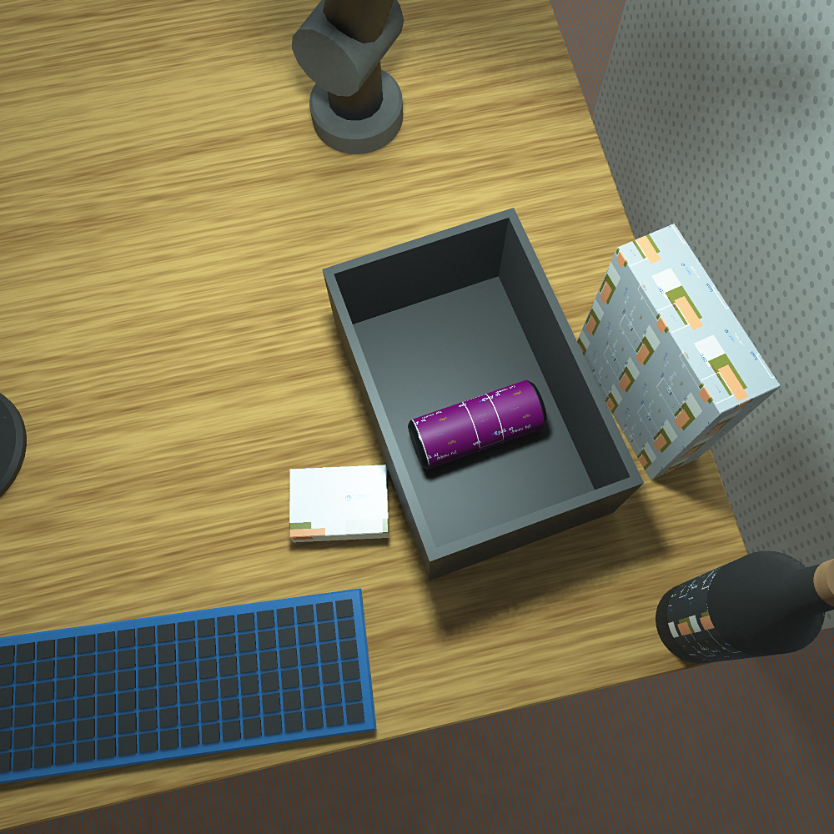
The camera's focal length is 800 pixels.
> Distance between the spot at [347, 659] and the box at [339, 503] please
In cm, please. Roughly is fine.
15 centimeters.
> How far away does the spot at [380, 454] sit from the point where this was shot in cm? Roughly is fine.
83 centimeters.
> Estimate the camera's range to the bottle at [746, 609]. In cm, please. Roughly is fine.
58 centimeters.
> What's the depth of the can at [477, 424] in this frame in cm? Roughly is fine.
79 centimeters.
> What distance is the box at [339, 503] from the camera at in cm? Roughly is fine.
79 centimeters.
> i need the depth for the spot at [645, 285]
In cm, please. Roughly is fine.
67 centimeters.
